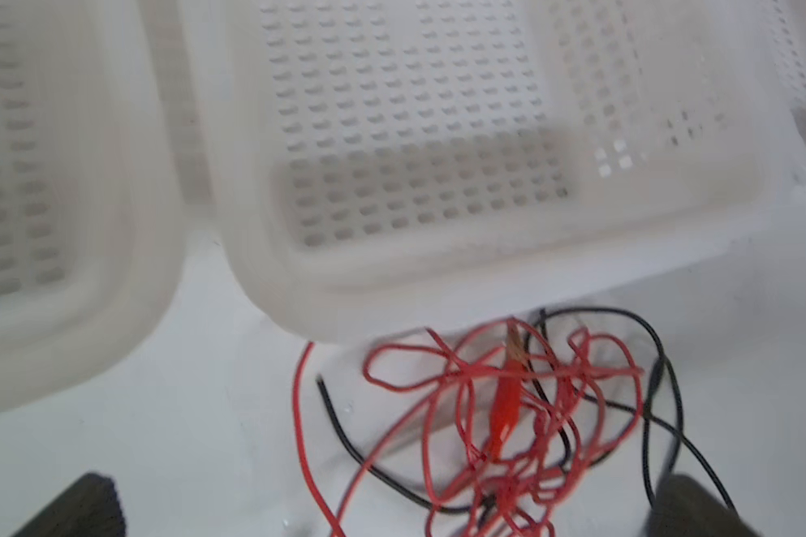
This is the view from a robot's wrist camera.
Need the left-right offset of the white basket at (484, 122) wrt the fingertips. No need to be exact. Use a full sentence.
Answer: Relative to the jaws, the side-to-side position of the white basket at (484, 122) is 0.06 m right.
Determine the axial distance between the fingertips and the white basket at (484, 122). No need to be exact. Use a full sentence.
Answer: Only counting the approach direction, the white basket at (484, 122) is forward of the fingertip plane by 0.25 m.
